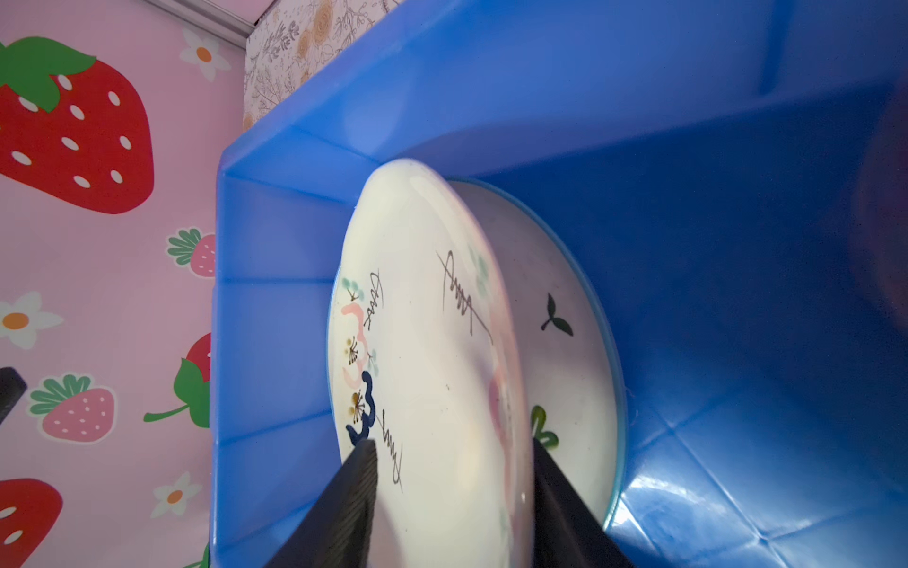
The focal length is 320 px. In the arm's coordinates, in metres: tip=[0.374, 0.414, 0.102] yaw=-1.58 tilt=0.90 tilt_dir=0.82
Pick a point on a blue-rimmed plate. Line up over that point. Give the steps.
Blue-rimmed plate: pixel (565, 354)
Where the gripper would land: (544, 407)
Offset right in the image: about 0.011 m
Offset up in the image: about 0.023 m
Image right, in the arm's axes = (cos(yaw), sin(yaw)) = (cos(-1.58), sin(-1.58)) = (-0.009, -1.000)
Image up, in the arm's axes = (-sin(yaw), cos(yaw)) = (1.000, -0.009)
Move = offset right * image right + offset up * image up = 0.011 * (-0.009, -1.000) + 0.023 * (1.000, -0.009) = (0.023, -0.011) m
New position = tip + move = (0.374, 0.414) + (0.023, -0.011) = (0.397, 0.403) m
Length of the move = sqrt(0.023^2 + (-0.011)^2) = 0.025 m
Already lined up (within 0.02 m)? 0.025 >= 0.02, so no
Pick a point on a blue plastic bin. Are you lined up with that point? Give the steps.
Blue plastic bin: pixel (688, 246)
Where the gripper would land: (544, 407)
Offset right in the image: about 0.055 m
Offset up in the image: about 0.063 m
Image right, in the arm's axes = (cos(yaw), sin(yaw)) = (cos(-1.58), sin(-1.58)) = (-0.009, -1.000)
Image up, in the arm's axes = (-sin(yaw), cos(yaw)) = (1.000, -0.009)
Move = offset right * image right + offset up * image up = 0.055 * (-0.009, -1.000) + 0.063 * (1.000, -0.009) = (0.063, -0.056) m
New position = tip + move = (0.374, 0.414) + (0.063, -0.056) = (0.437, 0.358) m
Length of the move = sqrt(0.063^2 + (-0.056)^2) = 0.084 m
Lined up (within 0.02 m)? 0.084 >= 0.02, so no
